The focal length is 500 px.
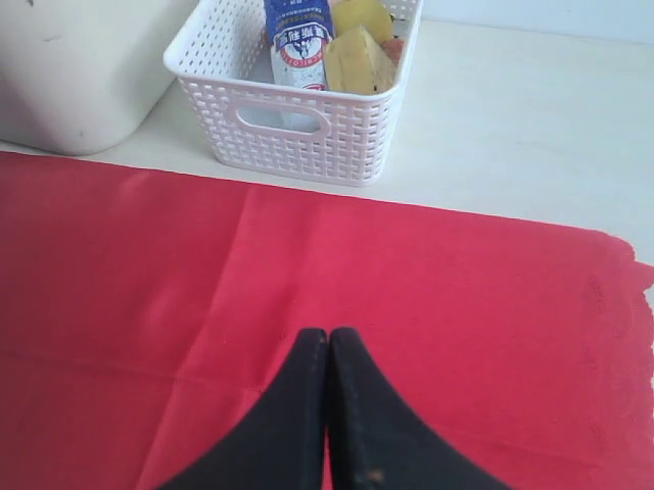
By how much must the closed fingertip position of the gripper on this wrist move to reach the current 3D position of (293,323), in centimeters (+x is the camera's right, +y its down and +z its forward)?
(-1.8, 2.5, 17.5)

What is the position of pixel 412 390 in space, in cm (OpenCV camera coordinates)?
(4.6, 8.7, 26.9)

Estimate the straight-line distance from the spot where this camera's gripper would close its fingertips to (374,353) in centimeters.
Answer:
16.8

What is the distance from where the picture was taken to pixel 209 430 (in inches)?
10.38

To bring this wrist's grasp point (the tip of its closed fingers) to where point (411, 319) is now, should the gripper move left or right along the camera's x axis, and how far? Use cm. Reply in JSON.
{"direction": "right", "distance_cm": 5.0}

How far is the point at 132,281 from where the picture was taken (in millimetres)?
315

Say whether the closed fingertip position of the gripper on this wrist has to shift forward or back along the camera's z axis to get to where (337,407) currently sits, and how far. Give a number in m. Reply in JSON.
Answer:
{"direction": "back", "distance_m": 0.028}

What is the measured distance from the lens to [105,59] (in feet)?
1.109

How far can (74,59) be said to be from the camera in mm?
318

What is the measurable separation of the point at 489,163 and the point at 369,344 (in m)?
0.166

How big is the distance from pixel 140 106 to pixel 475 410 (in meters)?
0.315

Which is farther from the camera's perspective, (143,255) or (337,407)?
(143,255)

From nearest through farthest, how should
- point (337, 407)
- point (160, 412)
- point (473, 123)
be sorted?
1. point (337, 407)
2. point (160, 412)
3. point (473, 123)

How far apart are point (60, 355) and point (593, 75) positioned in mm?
434

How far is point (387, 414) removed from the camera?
80 mm

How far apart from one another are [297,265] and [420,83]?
7.86 inches

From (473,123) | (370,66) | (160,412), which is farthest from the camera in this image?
(473,123)

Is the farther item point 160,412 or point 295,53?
point 295,53

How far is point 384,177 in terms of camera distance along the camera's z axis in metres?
0.362

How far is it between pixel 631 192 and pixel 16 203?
42.1 cm

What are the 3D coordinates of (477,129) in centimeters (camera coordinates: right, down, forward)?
(11.5, -7.4, 38.4)

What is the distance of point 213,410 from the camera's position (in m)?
0.269

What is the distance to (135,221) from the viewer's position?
0.341 metres

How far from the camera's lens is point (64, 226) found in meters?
0.341

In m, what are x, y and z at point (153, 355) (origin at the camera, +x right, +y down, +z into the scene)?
(-0.097, 0.074, 0.287)

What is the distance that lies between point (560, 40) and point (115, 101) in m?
0.366
